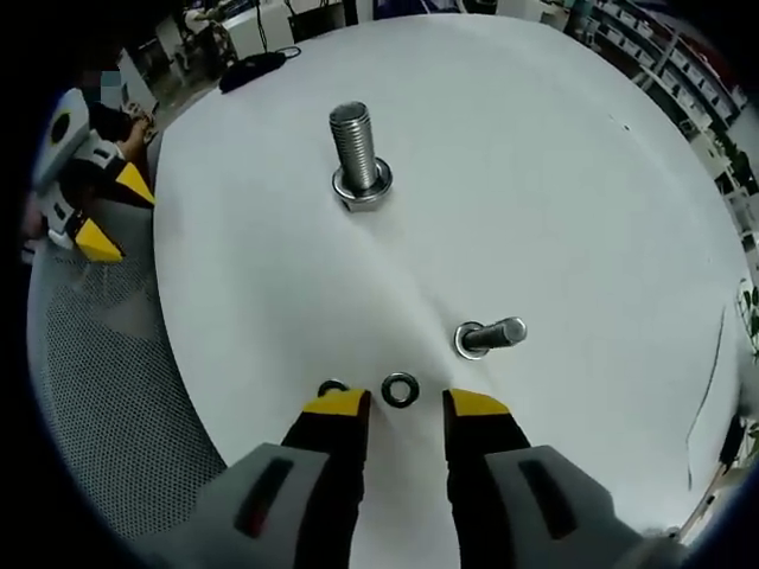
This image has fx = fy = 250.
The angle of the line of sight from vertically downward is 16°.
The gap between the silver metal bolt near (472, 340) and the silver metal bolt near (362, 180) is 0.084 m.
